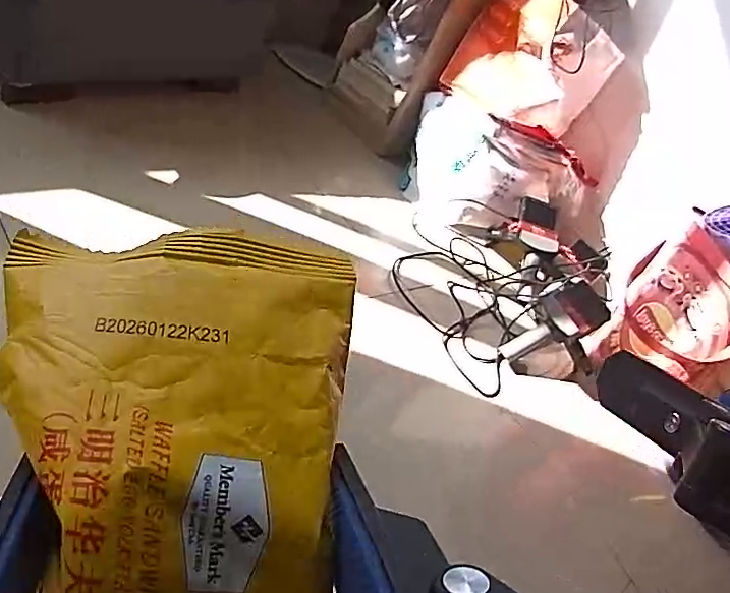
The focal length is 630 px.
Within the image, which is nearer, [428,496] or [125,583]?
[125,583]

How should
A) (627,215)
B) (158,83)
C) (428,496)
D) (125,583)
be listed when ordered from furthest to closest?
(627,215) → (158,83) → (428,496) → (125,583)

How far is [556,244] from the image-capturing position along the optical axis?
1.184 m

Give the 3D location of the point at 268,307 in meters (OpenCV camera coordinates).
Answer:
(-0.018, 0.002, 0.116)

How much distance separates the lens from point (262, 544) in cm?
9.9

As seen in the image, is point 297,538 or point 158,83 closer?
point 297,538

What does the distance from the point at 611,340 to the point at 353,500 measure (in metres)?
1.134

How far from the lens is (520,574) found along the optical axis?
0.714 meters

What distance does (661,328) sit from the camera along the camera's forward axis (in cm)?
104.2

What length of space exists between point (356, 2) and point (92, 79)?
96.1 cm

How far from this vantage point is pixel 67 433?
0.094 meters

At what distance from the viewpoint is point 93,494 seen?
0.092 metres

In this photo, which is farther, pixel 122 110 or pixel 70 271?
pixel 122 110

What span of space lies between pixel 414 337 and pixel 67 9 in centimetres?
75.5

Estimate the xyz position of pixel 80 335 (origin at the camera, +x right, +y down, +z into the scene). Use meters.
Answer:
(-0.050, 0.007, 0.102)

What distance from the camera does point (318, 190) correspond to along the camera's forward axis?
113.9 centimetres

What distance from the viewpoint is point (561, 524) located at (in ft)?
2.670

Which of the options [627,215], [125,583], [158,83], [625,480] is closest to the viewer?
[125,583]

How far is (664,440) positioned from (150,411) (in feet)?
0.414

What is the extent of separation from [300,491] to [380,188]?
3.922ft

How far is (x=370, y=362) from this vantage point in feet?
2.805

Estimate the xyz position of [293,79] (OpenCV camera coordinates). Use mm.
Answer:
(-163, -555, 1543)

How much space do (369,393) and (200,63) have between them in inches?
29.74
